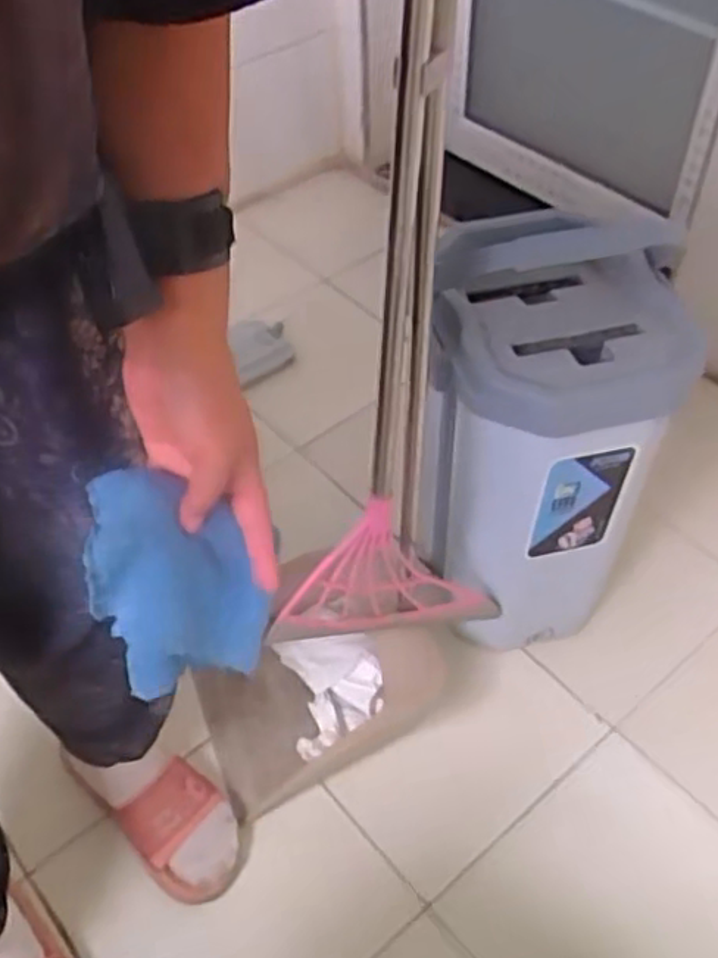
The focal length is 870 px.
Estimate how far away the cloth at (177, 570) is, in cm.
53.0
